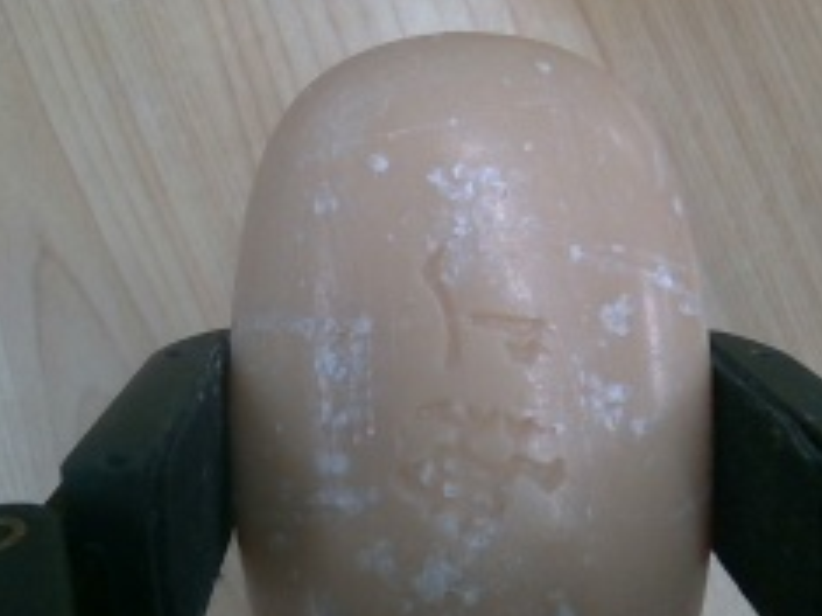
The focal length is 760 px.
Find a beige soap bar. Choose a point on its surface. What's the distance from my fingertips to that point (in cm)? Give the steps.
Where the fingertips would meet: at (461, 390), depth: about 11.2 cm
Beige soap bar: at (470, 372), depth: about 7.0 cm
Forward = object depth - fingertip depth = 7.0 - 11.2 = -4.2 cm
Right of the fingertips: about -0.2 cm
Down from the fingertips: about -0.4 cm
Straight-line distance = sqrt(forward^2 + right^2 + down^2) = sqrt((-4.2)^2 + (-0.2)^2 + (-0.4)^2) = 4.2 cm
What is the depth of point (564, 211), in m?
0.073
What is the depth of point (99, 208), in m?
0.160
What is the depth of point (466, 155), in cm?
7.3
